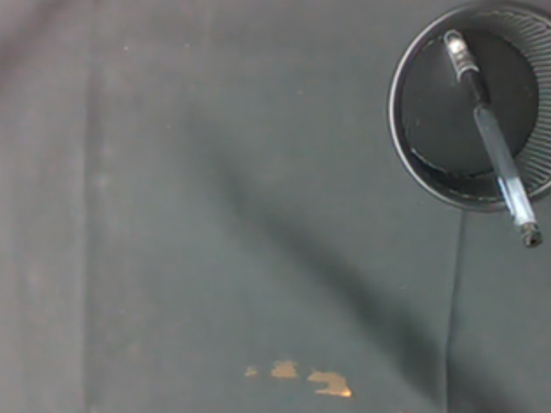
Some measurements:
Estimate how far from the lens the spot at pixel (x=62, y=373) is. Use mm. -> 474mm
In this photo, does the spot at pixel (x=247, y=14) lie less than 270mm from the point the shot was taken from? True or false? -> false
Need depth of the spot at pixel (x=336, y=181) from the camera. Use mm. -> 439mm
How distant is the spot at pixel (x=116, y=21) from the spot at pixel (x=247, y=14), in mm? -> 71mm
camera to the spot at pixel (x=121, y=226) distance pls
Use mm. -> 457mm
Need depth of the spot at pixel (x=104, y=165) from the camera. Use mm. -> 454mm
